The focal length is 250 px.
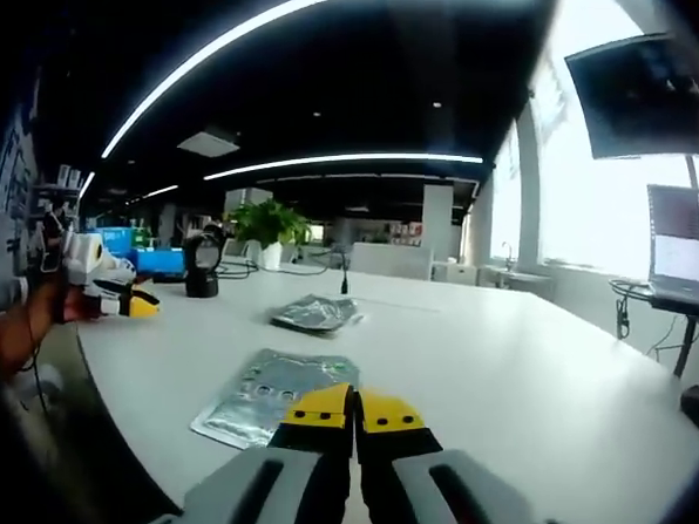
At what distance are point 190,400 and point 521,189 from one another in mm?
2996

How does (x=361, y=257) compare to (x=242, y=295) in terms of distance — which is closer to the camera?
(x=242, y=295)

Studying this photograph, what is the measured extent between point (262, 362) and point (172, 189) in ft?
21.86

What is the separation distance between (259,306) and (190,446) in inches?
14.78

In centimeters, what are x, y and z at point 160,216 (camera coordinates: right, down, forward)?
(-473.8, -115.8, 479.5)

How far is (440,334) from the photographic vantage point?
1.256ft

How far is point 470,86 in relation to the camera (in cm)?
200.3

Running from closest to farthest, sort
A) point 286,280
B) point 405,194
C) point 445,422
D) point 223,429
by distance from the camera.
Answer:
point 223,429 → point 445,422 → point 286,280 → point 405,194

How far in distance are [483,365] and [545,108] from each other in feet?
7.83

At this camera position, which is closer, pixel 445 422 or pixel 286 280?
pixel 445 422

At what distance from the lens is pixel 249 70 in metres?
2.00

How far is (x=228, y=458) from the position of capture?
10.5 centimetres

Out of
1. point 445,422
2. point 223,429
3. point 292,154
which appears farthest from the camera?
point 292,154

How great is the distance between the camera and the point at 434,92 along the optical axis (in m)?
2.27

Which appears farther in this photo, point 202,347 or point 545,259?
point 545,259

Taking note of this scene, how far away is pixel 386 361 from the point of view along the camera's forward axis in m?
0.28

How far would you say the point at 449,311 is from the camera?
54.8 centimetres

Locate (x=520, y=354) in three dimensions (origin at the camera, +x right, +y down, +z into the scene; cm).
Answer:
(25.0, 13.7, 28.5)

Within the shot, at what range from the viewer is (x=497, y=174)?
3289mm

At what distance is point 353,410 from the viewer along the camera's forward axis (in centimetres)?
9.2

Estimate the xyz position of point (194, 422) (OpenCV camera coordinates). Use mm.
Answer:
(-118, 117, 128)

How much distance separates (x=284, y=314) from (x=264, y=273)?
1.844 ft

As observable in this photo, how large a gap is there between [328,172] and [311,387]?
16.204 feet
